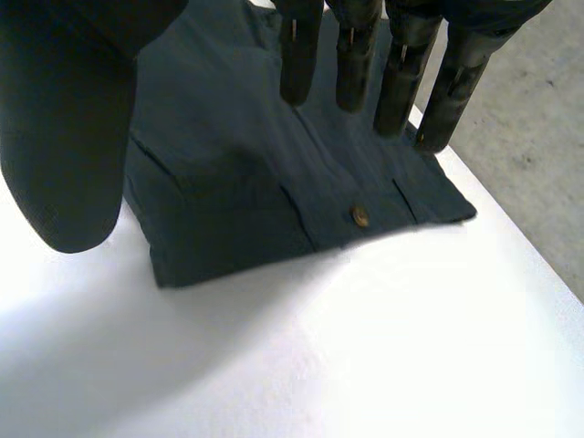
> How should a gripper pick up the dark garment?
Pinch a fold or edge of the fabric gently and lift slowly, so it doesn't slip or snag.
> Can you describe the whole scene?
A piece of dark clothing is spread out on a bright white surface, with a brown button near its edge. Black robot fingers reach in from the top of the view. A speckled grey floor can be seen beyond the surface at the upper right.
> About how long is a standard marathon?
A marathon is about 42.2 kilometres, or 26.2 miles, long.
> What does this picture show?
A black robotic hand is held over a dark garment with a brown button, lying on a white surface.
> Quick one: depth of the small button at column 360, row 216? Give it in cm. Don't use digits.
thirty-one centimetres
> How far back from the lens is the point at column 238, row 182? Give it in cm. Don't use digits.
twenty-five centimetres
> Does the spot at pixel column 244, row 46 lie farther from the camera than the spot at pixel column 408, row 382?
yes
